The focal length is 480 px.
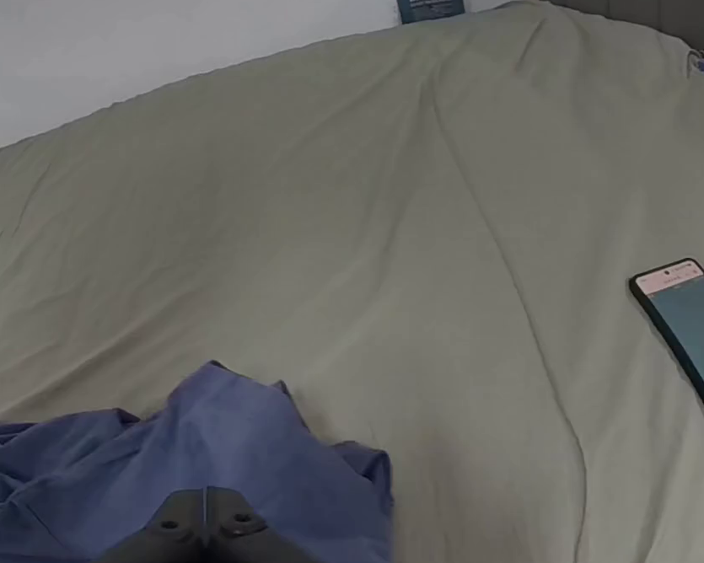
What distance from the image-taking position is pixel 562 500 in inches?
9.90

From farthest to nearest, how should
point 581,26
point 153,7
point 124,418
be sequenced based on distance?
point 153,7
point 581,26
point 124,418

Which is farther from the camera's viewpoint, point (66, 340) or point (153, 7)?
point (153, 7)

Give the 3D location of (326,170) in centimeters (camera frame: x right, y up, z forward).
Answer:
(-2.6, 12.7, 54.7)

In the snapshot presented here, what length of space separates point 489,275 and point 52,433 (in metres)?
0.357

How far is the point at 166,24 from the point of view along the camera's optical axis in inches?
39.84

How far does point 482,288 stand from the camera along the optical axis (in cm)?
38.1

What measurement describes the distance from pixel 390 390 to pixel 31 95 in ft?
4.124

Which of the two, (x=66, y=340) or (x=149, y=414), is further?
(x=66, y=340)

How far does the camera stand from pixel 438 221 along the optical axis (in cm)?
44.7

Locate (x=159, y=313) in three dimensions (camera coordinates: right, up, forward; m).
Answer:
(-0.172, -0.029, 0.407)

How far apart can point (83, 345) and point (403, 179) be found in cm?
36.4

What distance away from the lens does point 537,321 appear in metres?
0.349

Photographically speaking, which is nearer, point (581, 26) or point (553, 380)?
point (553, 380)

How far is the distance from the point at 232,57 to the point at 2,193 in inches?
26.05

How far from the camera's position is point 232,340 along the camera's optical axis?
1.231ft

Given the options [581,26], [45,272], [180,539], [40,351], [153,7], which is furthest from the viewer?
[153,7]

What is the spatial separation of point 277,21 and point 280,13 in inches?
0.89

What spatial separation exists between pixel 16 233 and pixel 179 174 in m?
0.267

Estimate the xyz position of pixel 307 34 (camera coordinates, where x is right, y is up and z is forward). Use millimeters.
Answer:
(-79, 615, 1106)

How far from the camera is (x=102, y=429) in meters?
0.280

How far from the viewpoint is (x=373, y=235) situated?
445 mm

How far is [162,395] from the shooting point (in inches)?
13.36
